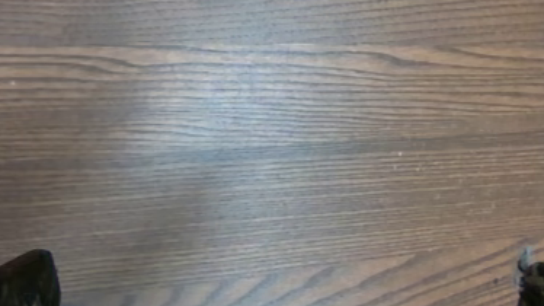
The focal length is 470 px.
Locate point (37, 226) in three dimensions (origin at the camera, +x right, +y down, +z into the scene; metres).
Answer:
(-0.146, 0.045, 0.306)

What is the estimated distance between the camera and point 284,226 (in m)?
0.346

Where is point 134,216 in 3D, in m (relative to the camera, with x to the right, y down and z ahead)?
(-0.090, 0.041, 0.320)

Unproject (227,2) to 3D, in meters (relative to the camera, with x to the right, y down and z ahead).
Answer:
(-0.031, -0.106, 0.328)

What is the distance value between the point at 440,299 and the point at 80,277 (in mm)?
267

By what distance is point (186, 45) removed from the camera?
1.058 ft

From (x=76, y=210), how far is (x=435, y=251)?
26.7 cm

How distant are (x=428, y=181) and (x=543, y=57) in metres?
0.158

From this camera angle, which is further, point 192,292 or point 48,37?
point 192,292

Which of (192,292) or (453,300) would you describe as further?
(453,300)

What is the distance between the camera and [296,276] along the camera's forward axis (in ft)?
1.147

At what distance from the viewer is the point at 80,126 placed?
309 mm

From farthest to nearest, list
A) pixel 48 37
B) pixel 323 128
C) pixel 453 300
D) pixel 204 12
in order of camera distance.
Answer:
pixel 453 300 > pixel 323 128 > pixel 204 12 > pixel 48 37

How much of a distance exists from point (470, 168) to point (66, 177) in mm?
303

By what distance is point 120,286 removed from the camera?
320 millimetres

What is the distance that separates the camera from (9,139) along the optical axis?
0.981 feet

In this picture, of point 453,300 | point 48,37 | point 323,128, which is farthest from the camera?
point 453,300

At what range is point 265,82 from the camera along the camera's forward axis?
337 millimetres

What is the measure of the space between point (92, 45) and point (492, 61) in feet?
1.025

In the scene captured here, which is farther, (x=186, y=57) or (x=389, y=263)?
(x=389, y=263)

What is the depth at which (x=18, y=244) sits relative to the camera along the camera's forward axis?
30.4cm

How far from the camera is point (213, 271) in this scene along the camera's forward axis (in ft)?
1.098

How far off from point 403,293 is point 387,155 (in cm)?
10.8
